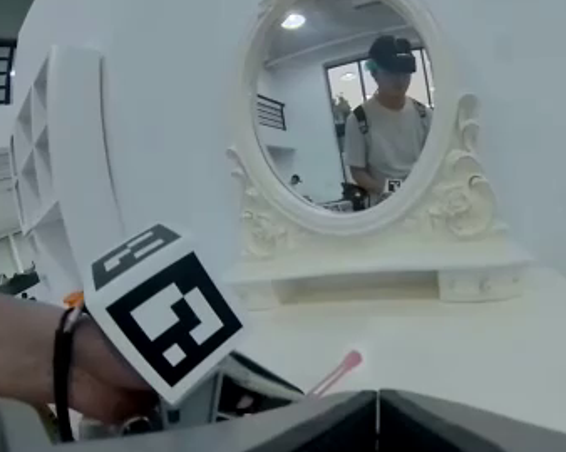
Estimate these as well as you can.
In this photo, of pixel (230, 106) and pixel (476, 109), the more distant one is pixel (230, 106).
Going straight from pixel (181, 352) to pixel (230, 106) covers 0.701 metres.
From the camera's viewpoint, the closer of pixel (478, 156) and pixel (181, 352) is pixel (181, 352).
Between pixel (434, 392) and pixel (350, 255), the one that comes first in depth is pixel (434, 392).
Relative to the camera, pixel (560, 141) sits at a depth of 0.333 metres.
